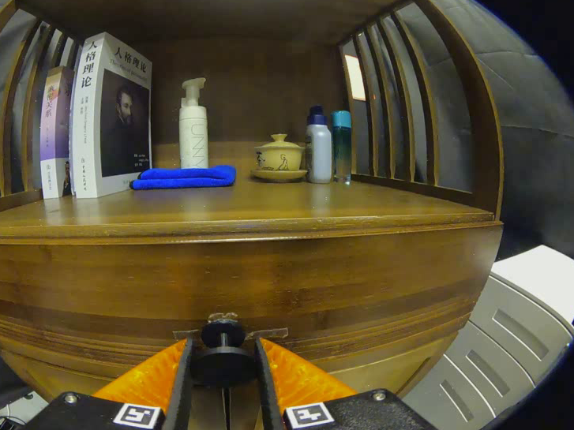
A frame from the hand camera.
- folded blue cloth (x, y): x=185, y=177
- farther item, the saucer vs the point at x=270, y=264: saucer
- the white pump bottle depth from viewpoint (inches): 13.5
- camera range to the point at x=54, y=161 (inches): 9.2
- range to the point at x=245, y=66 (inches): 17.2
